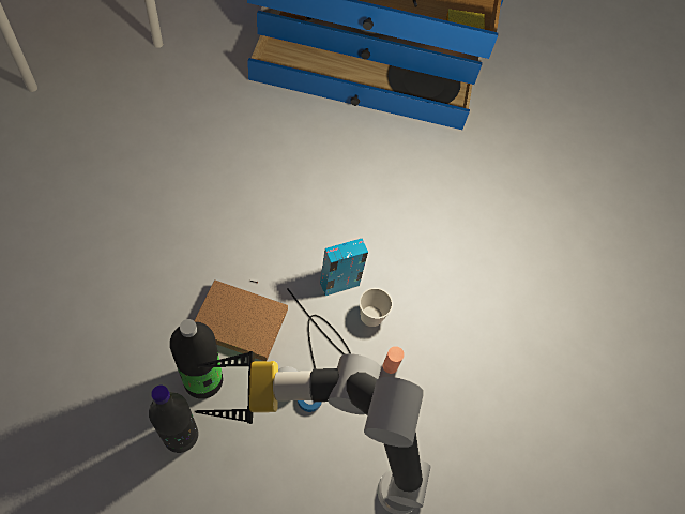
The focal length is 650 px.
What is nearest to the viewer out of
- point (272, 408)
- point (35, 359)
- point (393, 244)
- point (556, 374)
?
point (272, 408)

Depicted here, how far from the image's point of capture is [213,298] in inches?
60.91

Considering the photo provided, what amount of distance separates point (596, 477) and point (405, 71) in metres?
1.24

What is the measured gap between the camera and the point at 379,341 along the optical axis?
1568 millimetres

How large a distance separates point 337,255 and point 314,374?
1.397 feet

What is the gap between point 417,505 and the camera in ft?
4.21

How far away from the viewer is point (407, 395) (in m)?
0.93

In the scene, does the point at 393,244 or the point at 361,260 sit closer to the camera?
the point at 361,260

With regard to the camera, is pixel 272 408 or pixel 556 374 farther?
pixel 556 374

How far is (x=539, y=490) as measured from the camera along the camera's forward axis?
1432mm

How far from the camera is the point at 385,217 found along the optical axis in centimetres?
174.0

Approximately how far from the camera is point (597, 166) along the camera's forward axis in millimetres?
1895

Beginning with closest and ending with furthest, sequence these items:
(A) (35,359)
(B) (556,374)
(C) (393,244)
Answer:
(A) (35,359)
(B) (556,374)
(C) (393,244)

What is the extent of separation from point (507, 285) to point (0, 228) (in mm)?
1281

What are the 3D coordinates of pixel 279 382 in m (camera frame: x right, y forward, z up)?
(-0.105, 1.096, -0.211)

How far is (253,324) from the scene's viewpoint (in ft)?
5.00

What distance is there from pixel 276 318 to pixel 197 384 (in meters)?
0.26

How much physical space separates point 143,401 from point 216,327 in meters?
0.23

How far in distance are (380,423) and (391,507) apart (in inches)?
20.69

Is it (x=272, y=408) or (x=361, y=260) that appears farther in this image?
(x=361, y=260)

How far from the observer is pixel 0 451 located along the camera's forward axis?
1.37 m

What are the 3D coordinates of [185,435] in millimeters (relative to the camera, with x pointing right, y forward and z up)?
(-315, 1309, -357)

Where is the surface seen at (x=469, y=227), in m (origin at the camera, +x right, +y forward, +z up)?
(0.340, 1.750, 0.079)
